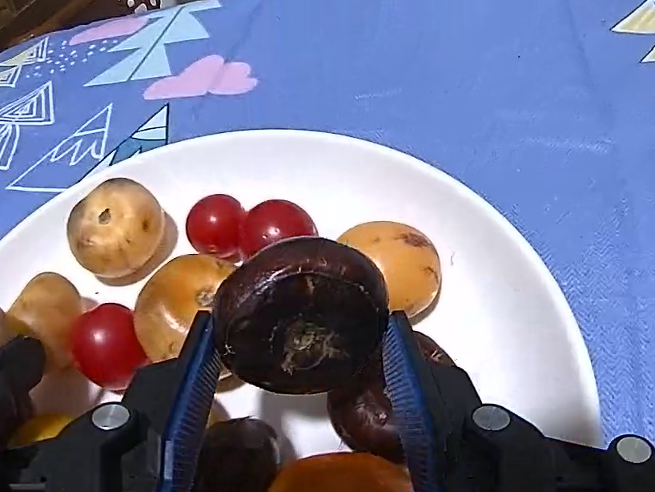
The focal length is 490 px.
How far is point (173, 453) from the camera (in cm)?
7.3
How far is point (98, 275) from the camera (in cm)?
20.1
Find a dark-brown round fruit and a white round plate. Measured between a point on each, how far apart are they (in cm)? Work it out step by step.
Dark-brown round fruit: at (300, 313), depth: about 10.9 cm
White round plate: at (525, 261), depth: about 14.7 cm
Offset in the image plane: about 7.2 cm
Depth offset = 14.7 - 10.9 = 3.8 cm
Total distance = sqrt(offset in the image plane^2 + depth offset^2) = sqrt(7.2^2 + 3.8^2) = 8.1 cm
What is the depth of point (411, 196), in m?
0.185
